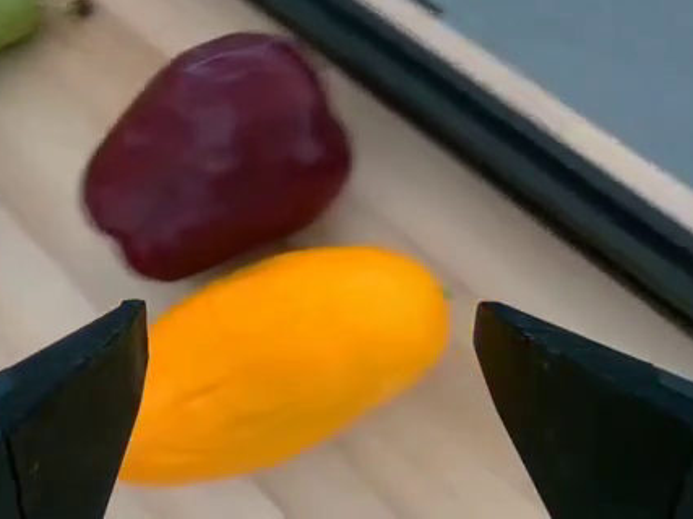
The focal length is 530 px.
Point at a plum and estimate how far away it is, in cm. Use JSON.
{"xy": [218, 154], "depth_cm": 14.2}
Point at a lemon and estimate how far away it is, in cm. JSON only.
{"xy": [283, 359], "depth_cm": 13.3}
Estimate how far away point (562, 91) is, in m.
0.187
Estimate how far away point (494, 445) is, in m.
0.166
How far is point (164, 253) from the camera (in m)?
0.152
